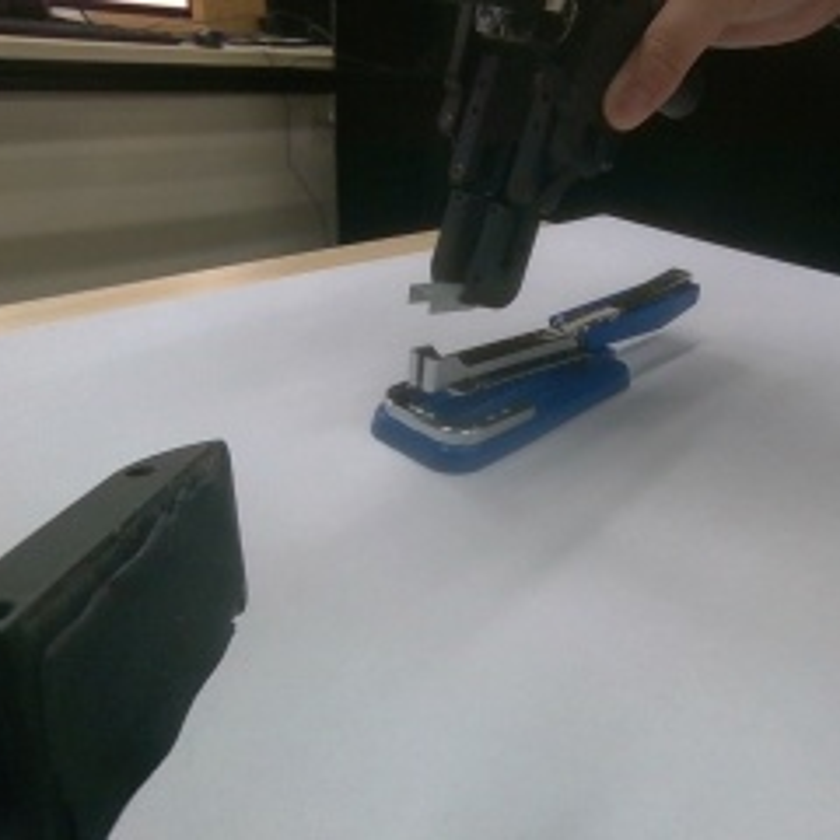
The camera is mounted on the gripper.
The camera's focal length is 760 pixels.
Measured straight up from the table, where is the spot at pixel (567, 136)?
About 12.5 centimetres.
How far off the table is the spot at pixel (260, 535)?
About 0.0 centimetres.
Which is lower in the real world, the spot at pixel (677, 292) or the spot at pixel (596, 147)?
The spot at pixel (677, 292).
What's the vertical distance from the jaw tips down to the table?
About 10.3 centimetres.
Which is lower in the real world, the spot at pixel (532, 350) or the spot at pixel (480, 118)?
The spot at pixel (532, 350).
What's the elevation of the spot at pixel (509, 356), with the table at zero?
About 2.9 centimetres.
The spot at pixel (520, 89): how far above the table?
About 13.7 centimetres.
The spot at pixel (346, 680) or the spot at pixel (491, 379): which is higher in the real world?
The spot at pixel (491, 379).
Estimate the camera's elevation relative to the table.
About 16.2 centimetres.
